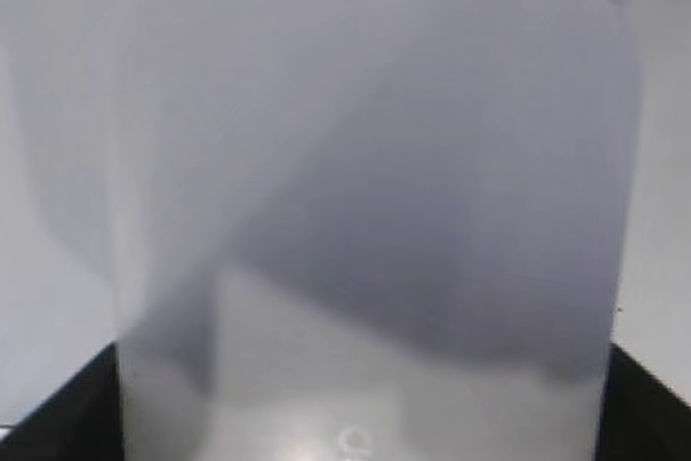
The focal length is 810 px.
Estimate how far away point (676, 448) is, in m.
0.086
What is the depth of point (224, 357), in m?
0.103
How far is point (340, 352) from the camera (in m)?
0.103
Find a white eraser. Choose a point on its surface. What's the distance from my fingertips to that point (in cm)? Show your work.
Where the fingertips would meet: at (354, 387), depth ~ 12.1 cm
White eraser: at (367, 266), depth ~ 10.0 cm
Ahead = object depth - fingertip depth = 10.0 - 12.1 = -2.1 cm
Right of the fingertips ~ 0.2 cm
Down from the fingertips ~ -1.9 cm
Straight-line distance = sqrt(ahead**2 + right**2 + down**2) = sqrt((-2.1)**2 + 0.2**2 + (-1.9)**2) = 2.8 cm
